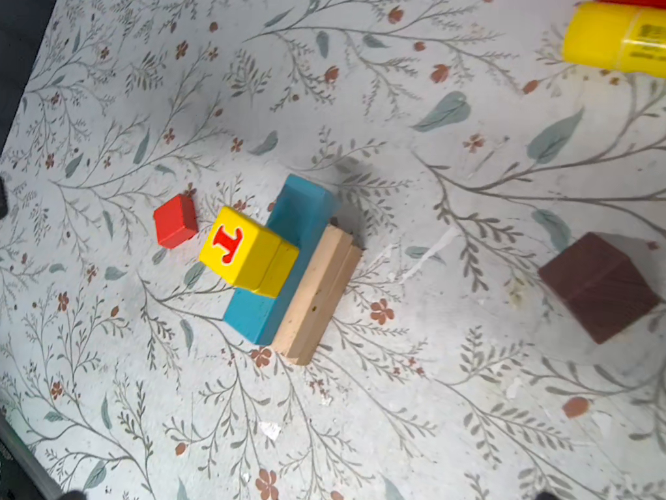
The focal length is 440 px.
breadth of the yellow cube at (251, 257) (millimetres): 30
